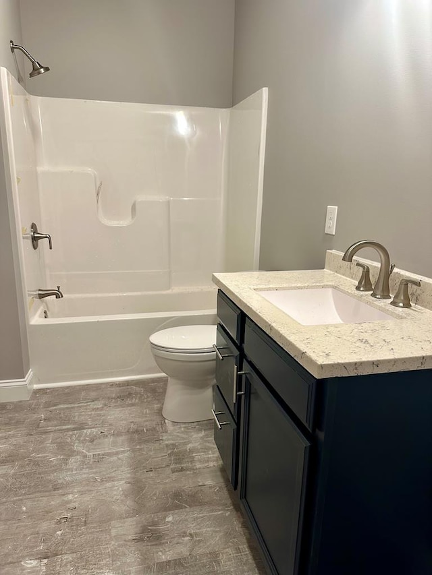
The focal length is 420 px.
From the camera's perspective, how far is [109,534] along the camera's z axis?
1.51 metres

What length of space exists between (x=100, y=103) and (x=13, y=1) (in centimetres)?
73

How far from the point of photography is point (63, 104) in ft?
9.50

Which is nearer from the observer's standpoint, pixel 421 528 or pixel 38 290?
pixel 421 528

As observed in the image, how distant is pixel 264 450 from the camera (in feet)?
4.01

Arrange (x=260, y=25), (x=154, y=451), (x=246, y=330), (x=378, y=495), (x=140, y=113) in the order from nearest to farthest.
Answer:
(x=378, y=495)
(x=246, y=330)
(x=154, y=451)
(x=260, y=25)
(x=140, y=113)

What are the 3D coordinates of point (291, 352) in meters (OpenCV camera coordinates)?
(0.18, 0.15, 0.97)

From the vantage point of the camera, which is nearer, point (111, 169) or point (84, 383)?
point (84, 383)

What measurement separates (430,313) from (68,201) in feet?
8.30

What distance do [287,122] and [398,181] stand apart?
978 millimetres

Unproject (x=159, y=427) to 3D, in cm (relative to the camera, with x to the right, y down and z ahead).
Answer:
(-29, 72, 218)

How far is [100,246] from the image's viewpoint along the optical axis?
3.11m

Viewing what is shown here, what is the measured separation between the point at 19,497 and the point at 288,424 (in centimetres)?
127

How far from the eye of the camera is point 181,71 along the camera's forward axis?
306 centimetres

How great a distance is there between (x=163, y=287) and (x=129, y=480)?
1.71 meters

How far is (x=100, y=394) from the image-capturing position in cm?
249

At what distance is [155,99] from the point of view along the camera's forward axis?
3.07 m

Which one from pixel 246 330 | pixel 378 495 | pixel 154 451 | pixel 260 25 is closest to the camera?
pixel 378 495

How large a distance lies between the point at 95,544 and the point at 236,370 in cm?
79

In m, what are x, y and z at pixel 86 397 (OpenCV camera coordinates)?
(-0.76, 0.64, 2.46)

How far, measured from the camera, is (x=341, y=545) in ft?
3.17

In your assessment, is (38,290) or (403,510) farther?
(38,290)

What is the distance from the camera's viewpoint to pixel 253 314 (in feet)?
4.02
